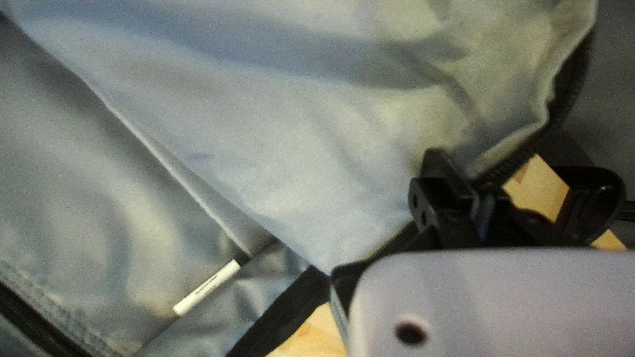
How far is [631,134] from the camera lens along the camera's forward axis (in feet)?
1.549

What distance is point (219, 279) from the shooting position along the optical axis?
0.769 feet

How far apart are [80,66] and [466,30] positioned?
0.168 m

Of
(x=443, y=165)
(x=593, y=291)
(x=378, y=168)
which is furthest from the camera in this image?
(x=378, y=168)

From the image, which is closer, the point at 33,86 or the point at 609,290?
the point at 609,290

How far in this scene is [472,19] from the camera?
148 millimetres

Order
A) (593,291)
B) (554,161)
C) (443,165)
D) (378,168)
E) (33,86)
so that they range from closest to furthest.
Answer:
(593,291) < (443,165) < (378,168) < (33,86) < (554,161)

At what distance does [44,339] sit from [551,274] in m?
0.254

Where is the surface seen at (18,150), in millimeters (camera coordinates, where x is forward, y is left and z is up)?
(196, 166, 13)

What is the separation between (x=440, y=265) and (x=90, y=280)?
21.6 centimetres

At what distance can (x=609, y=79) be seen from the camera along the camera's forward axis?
0.428 meters

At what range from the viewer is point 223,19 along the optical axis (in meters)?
0.147

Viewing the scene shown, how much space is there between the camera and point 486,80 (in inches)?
5.91

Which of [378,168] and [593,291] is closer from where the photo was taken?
[593,291]

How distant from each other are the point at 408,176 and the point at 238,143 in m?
0.079

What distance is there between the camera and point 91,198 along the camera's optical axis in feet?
0.690

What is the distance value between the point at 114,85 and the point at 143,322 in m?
0.146

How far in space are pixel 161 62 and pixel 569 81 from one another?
0.171 metres

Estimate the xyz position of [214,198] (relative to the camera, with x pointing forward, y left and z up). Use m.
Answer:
(0.240, 0.068, -0.017)

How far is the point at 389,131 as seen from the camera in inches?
5.99

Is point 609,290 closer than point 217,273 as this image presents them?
Yes

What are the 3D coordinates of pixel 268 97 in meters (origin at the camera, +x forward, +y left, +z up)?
(0.155, 0.020, 0.034)

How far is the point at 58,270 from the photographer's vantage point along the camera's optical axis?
0.205 metres
